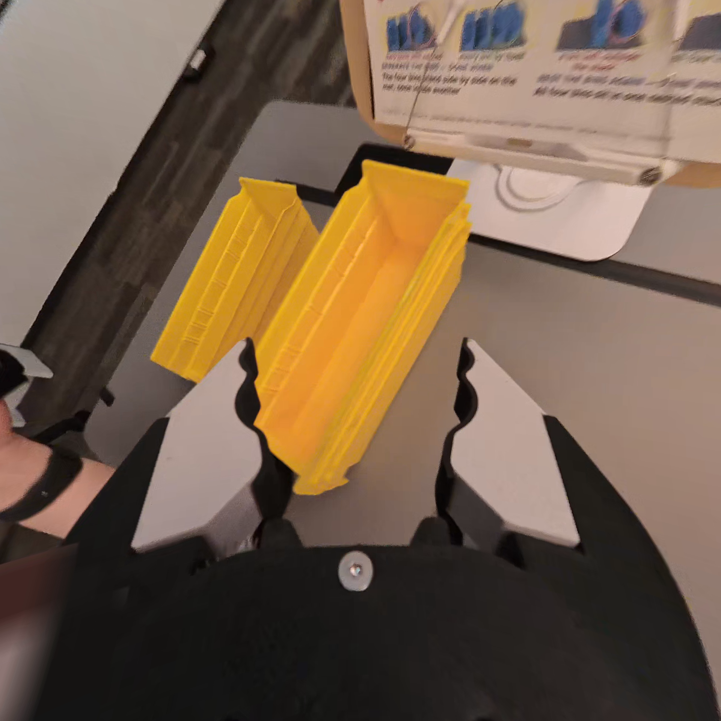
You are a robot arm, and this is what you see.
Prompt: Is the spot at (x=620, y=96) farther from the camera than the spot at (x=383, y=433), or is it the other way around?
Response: the spot at (x=383, y=433)

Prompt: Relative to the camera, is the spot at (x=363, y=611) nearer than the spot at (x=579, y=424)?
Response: yes

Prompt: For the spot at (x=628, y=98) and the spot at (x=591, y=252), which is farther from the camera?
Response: the spot at (x=591, y=252)

